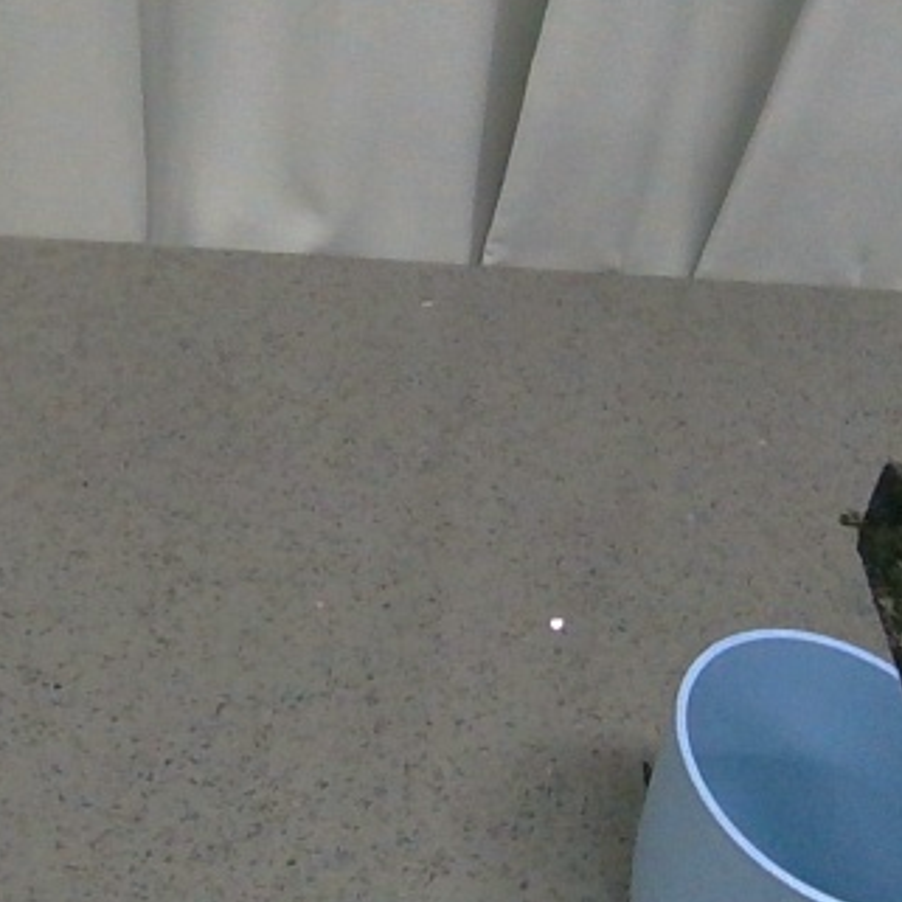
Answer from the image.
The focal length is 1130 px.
### how much to nudge the hand left or right for the cup seen at (729,864)
A) 9.7cm left B) 9.7cm right
B

### What's the distance from my viewpoint to the cup seen at (729,864)?
A) 27.1cm B) 14.8cm C) 8.1cm D) 4.4cm
A

